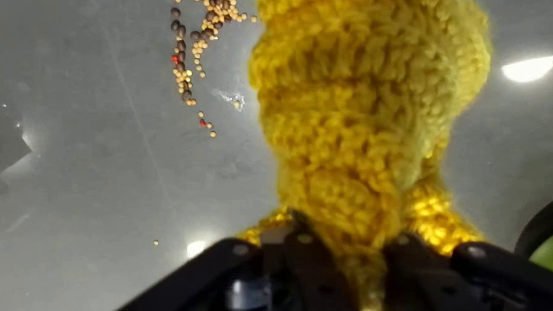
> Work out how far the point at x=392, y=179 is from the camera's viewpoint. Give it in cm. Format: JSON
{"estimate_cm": 12.8}
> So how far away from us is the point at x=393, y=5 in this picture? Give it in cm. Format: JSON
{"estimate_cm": 13.8}
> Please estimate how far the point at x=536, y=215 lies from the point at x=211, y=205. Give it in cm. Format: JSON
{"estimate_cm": 35.2}
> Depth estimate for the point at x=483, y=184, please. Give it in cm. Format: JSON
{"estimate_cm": 48.3}
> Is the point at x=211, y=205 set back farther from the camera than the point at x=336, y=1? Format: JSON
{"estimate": true}
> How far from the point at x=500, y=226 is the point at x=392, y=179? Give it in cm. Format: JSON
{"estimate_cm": 43.3}
